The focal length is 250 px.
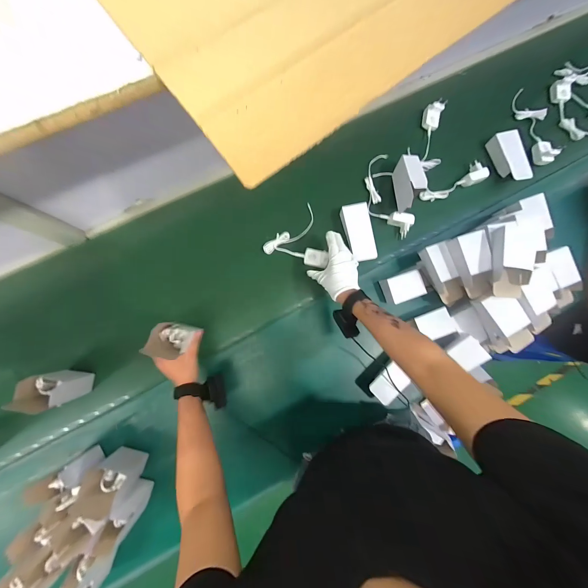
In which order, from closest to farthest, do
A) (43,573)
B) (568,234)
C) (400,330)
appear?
(400,330)
(43,573)
(568,234)

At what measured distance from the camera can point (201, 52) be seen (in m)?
0.213

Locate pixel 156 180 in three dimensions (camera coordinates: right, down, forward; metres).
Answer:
(-0.337, -0.277, 0.612)

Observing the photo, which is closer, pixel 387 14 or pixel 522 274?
pixel 387 14

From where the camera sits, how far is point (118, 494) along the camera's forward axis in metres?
0.477

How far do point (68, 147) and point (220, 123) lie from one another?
1.479 feet

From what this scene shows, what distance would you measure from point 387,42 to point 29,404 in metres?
0.776

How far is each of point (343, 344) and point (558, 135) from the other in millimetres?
909

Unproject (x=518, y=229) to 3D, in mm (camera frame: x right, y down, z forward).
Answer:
(490, -141, 548)

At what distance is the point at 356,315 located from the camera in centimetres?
49.5

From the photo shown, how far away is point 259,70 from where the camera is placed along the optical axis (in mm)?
213

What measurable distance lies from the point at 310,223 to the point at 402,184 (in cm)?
25.4

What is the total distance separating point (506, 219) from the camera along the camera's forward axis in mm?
587

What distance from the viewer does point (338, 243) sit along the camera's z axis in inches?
21.94

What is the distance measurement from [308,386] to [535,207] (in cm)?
69.5

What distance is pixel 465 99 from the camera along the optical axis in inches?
27.18

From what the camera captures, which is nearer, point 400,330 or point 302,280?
point 400,330

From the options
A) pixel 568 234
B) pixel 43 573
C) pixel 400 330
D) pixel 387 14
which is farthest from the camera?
pixel 568 234

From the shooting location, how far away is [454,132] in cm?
70.7

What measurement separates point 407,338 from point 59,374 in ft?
2.364

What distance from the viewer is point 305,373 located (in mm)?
657

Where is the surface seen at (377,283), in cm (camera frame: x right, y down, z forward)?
(22.0, -2.8, 66.1)

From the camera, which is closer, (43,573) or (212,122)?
(212,122)
